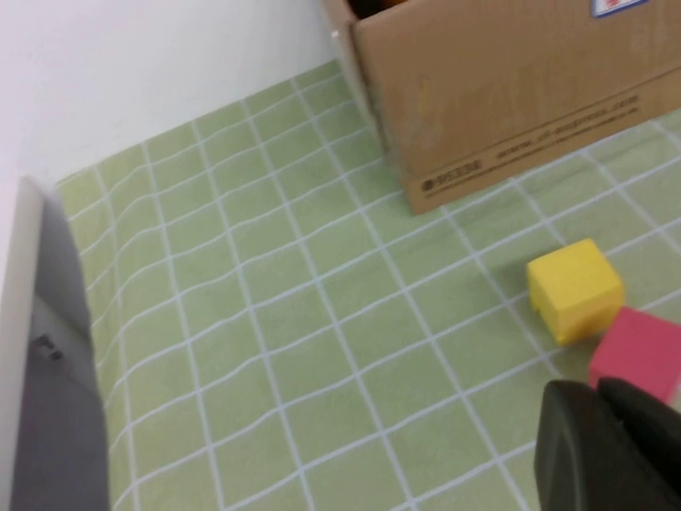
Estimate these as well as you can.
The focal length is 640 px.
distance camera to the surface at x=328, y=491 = 0.343m.
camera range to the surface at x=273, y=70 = 0.574m.
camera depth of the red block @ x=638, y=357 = 0.302m.
